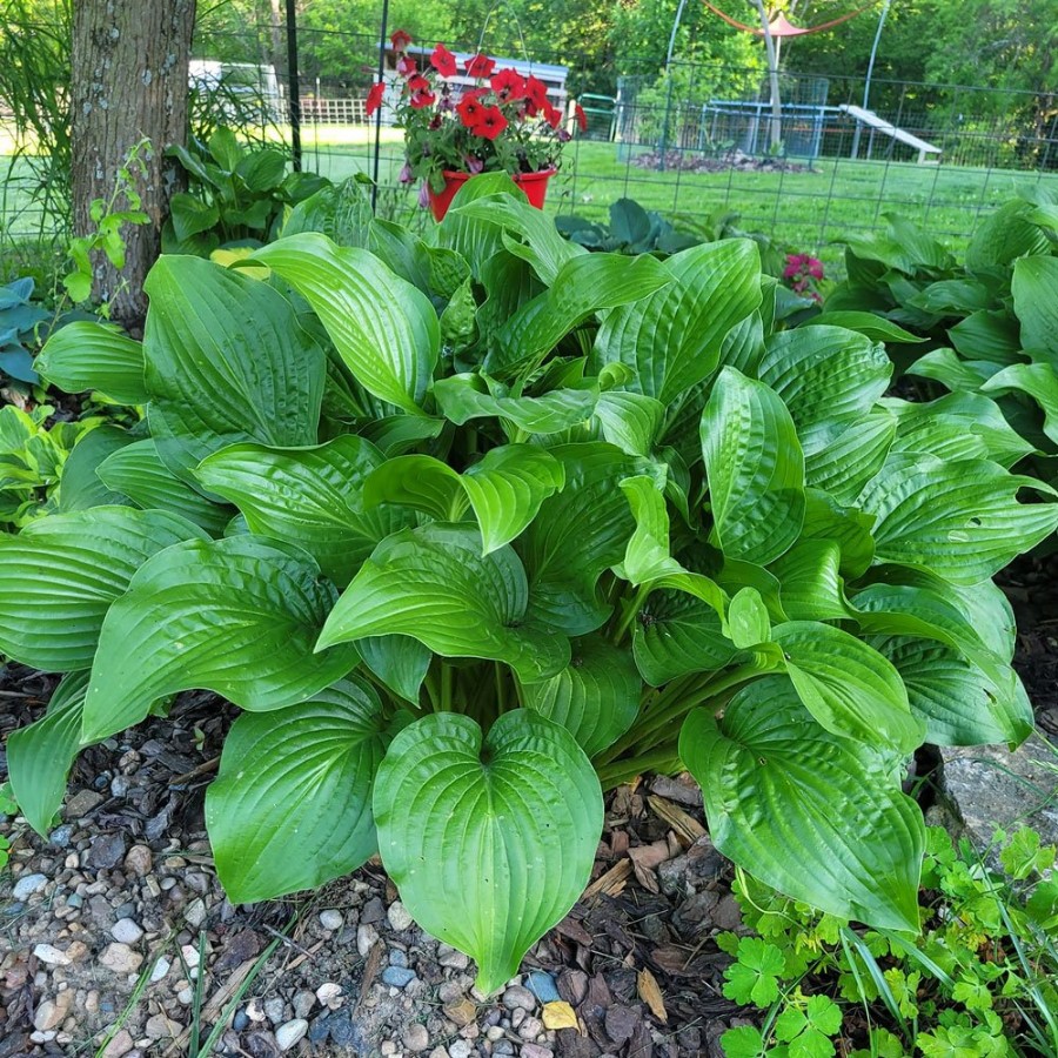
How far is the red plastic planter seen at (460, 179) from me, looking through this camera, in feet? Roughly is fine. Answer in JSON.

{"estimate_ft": 9}

